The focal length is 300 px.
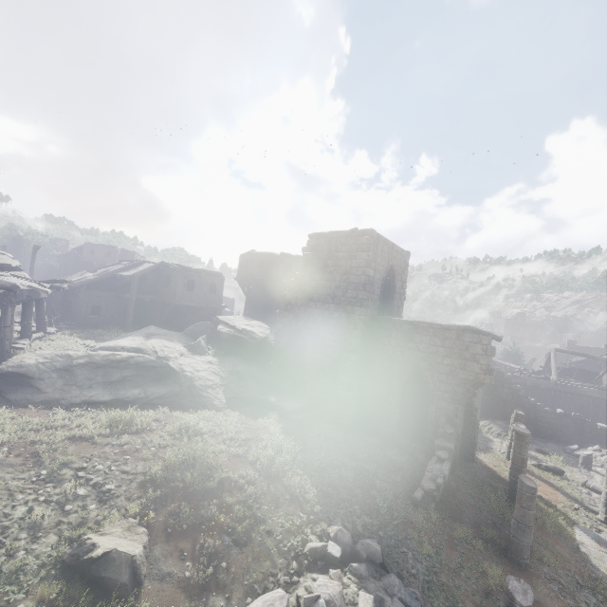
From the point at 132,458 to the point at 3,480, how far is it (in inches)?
108

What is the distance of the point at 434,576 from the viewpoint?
8195mm

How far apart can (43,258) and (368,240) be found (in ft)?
232

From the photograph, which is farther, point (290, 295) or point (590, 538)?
point (290, 295)

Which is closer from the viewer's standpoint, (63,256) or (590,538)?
(590,538)

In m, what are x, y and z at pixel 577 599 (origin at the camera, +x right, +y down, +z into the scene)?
(7.99, 8.65, 8.86)

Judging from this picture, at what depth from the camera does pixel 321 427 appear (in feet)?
46.3

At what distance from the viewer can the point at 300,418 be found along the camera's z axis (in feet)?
50.0

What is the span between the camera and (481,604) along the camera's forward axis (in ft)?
25.4

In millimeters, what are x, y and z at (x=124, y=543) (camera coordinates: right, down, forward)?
(-3741, 5032, 6352)

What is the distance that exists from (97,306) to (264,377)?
1967 centimetres

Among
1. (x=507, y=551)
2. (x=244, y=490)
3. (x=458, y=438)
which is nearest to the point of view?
(x=244, y=490)

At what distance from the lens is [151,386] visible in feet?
46.3

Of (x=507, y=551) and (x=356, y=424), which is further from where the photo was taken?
(x=356, y=424)

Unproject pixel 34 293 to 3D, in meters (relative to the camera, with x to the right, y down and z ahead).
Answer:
(-13.19, -0.49, 14.88)

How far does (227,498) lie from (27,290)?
549 inches

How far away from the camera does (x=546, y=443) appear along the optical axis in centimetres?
2308

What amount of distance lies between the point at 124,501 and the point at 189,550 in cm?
210

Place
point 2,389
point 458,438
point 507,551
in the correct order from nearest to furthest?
point 507,551 → point 2,389 → point 458,438

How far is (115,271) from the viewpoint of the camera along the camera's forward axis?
966 inches

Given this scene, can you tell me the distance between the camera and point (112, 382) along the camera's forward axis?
1330 centimetres

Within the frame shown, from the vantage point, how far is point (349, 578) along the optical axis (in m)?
7.11

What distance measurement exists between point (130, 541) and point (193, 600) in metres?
1.79
